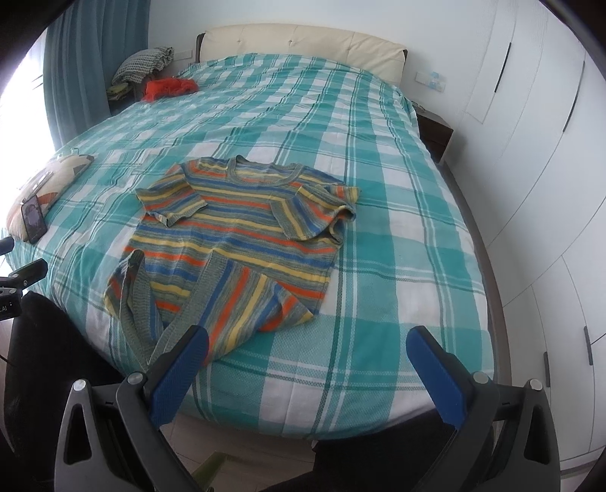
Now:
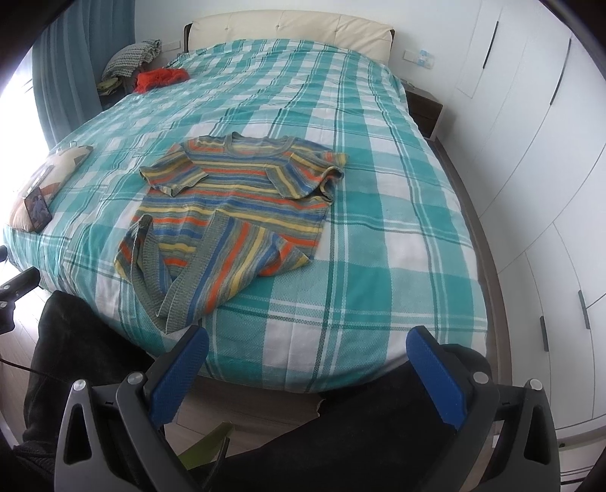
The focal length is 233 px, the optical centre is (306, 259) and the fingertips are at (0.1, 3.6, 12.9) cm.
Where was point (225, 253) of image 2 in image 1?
[221, 303]
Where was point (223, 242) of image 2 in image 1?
[220, 289]
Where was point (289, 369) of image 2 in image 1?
[287, 424]
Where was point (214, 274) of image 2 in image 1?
[209, 325]
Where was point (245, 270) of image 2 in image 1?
[243, 325]
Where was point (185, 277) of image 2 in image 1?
[178, 326]
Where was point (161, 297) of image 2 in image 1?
[152, 344]
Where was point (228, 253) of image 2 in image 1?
[225, 303]
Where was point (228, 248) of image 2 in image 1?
[225, 296]
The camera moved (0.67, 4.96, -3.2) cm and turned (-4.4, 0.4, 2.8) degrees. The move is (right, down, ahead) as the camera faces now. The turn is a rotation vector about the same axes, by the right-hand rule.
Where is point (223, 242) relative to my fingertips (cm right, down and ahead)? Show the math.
Same point in image 1: (220, 289)
Lens distortion: too large to triangulate
Depth by eye ~ 33.6 cm
Right of the camera ~ -12.5 cm
Down from the camera ~ -2.6 cm
From the fingertips = (right, down, depth) - fingertips = (-12.5, -2.6, 33.6) - (0.1, 3.6, 12.9) = (-12.6, -6.2, 20.7) cm
Between the fingers? no
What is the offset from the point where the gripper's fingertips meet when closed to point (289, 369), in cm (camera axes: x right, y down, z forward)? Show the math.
Same point in image 1: (287, 424)
Lens distortion: too large to triangulate
Depth by eye ~ 30.9 cm
Right of the camera ~ -2.4 cm
Down from the camera ~ 15.8 cm
From the fingertips = (right, down, depth) - fingertips = (-2.4, 15.8, 30.9) - (0.1, 3.6, 12.9) = (-2.5, 12.2, 18.0) cm
Between the fingers? no
